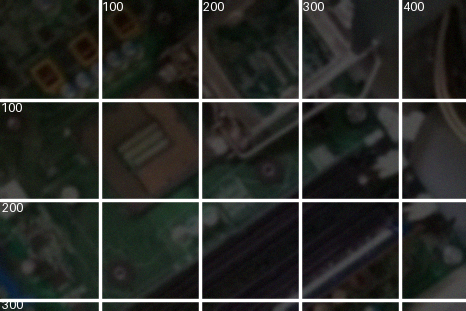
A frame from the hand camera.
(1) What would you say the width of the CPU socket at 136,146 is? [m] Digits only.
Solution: 0.039
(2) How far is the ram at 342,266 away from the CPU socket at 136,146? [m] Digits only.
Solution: 0.095
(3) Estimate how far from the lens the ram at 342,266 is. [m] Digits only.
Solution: 0.204
